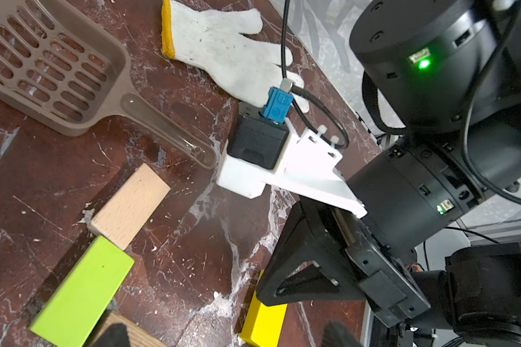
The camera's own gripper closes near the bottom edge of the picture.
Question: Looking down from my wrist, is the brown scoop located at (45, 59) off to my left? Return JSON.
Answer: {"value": true}

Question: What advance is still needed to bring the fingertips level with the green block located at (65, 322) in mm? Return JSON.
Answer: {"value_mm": 52}

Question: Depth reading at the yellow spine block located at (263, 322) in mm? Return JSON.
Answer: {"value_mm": 249}

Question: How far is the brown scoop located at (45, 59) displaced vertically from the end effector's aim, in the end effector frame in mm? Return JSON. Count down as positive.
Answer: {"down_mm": -60}

